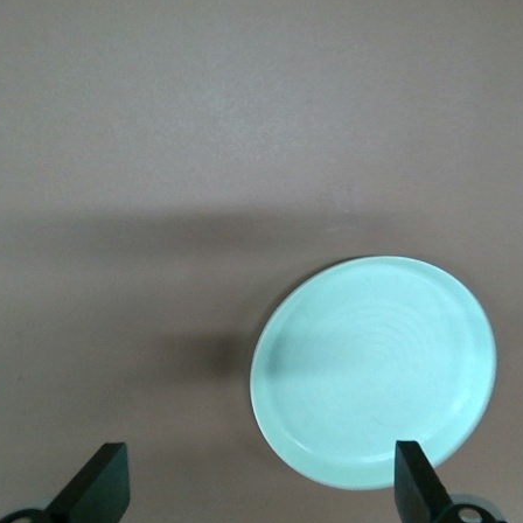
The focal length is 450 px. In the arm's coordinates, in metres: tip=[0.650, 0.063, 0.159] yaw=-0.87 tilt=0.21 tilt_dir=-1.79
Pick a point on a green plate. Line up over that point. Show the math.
Green plate: pixel (374, 371)
Going straight down, the gripper lands at: (244, 309)
Error right in the image: about 0.097 m
Error up in the image: about -0.057 m
Image right, in the arm's axes = (cos(yaw), sin(yaw)) = (cos(-0.87), sin(-0.87)) = (0.645, -0.764)
Image up, in the arm's axes = (-sin(yaw), cos(yaw)) = (0.764, 0.645)
Move = error right * image right + error up * image up = 0.097 * (0.645, -0.764) + (-0.057) * (0.764, 0.645) = (0.019, -0.111) m
New position = tip + move = (0.650, 0.063) + (0.019, -0.111) = (0.669, -0.048) m
Distance to move = sqrt(0.019^2 + (-0.111)^2) = 0.113 m
Lined up before moving (within 0.02 m)? 0.113 >= 0.02, so no
